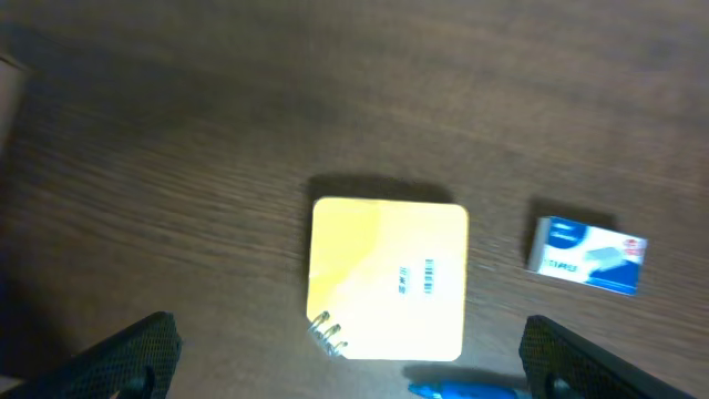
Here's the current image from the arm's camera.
Lengthwise, the box located at (584, 254) comes in at around 5.6 cm.
The box located at (584, 254) is approximately 3.0 cm in width.
The z-distance from the camera to the box located at (584, 254) is 18.8 cm.
